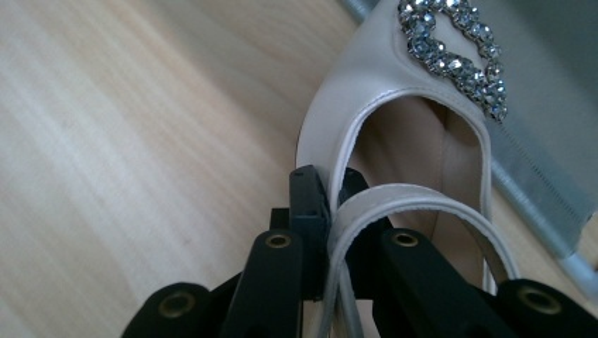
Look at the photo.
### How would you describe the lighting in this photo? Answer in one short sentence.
The lighting is soft and somewhat dim, with the left side brighter than the upper right.

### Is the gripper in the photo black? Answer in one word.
Yes

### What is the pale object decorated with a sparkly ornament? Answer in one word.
Shoe

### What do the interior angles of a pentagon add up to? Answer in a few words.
540 degrees

### in the picture how much farther away the surface at column 320, row 19 is than the surface at column 313, row 248
The surface at column 320, row 19 sits 0.094 metres further back.

### Estimate the real-world distance between the cream high-heeled shoe at pixel column 394, row 90 and the surface at column 498, row 171.
About 0.114 metres.

### Compute the depth difference, the surface at column 511, row 135 minus the surface at column 181, row 203.
Roughly 0.026 metres farther from the camera.

